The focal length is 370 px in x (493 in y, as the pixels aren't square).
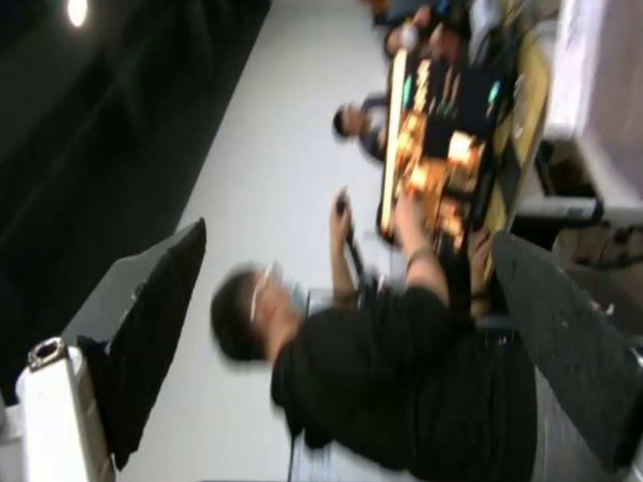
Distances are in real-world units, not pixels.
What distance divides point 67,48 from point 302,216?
2.134 m

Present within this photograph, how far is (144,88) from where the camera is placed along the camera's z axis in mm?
3700

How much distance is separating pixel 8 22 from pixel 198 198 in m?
1.791

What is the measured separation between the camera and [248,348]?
1.049m

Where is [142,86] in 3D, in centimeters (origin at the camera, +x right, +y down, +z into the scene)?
(-178.2, -115.1, 366.2)

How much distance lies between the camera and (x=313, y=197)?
3672 mm

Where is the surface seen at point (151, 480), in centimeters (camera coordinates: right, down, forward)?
(-113.1, 119.3, 243.0)

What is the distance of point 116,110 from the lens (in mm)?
3362

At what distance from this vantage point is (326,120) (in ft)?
13.590

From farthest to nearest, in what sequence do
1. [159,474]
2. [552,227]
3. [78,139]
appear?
1. [78,139]
2. [159,474]
3. [552,227]

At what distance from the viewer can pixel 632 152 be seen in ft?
1.198

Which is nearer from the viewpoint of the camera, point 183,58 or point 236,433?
point 236,433

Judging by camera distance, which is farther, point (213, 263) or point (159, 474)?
point (213, 263)

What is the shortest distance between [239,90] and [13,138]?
2.501 m

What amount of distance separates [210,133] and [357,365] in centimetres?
371.7

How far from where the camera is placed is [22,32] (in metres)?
2.473

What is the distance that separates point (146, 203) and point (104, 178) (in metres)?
0.373

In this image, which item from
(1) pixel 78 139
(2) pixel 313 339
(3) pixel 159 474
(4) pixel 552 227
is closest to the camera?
(2) pixel 313 339

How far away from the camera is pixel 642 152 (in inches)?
14.18

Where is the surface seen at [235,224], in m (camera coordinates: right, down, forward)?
(-0.838, -0.119, 3.607)

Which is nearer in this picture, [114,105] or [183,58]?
[114,105]

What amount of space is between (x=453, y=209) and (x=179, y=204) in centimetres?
285.9

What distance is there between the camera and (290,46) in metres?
4.873
